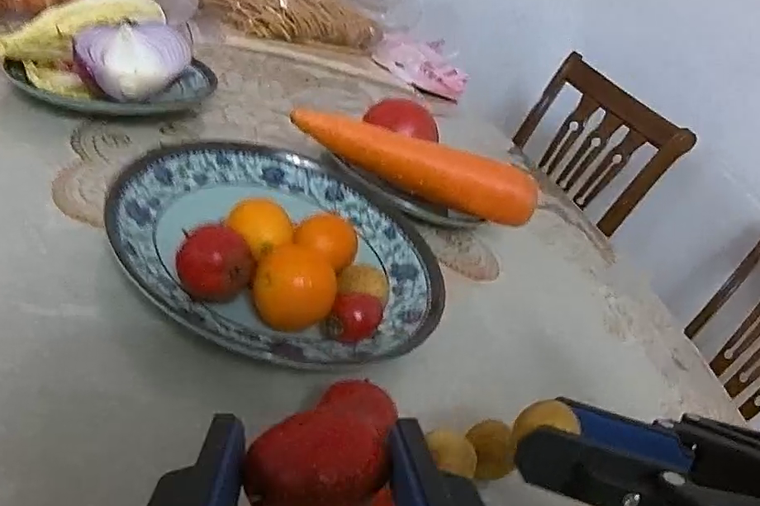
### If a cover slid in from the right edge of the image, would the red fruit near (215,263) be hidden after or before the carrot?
after

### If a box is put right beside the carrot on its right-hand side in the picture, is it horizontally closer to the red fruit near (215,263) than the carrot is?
no

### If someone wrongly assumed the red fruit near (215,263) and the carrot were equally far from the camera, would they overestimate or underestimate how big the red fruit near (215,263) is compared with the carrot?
overestimate

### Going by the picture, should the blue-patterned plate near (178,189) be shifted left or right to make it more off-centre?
left

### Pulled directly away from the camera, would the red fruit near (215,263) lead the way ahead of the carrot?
no

